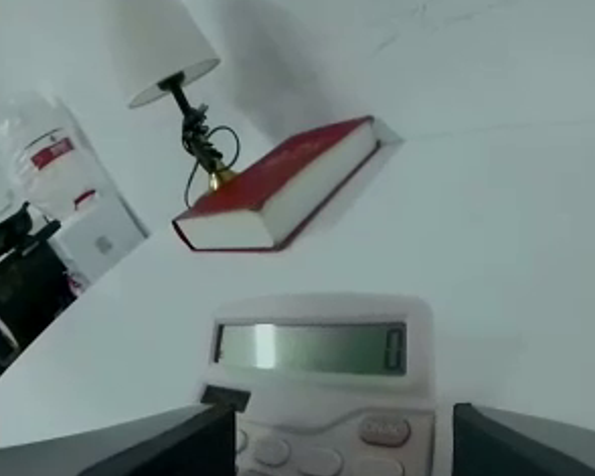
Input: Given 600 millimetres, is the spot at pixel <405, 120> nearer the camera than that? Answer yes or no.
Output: Yes.
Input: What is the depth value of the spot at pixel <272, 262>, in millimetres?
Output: Somewhere near 294 millimetres.
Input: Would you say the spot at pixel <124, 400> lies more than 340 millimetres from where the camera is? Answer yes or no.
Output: No.
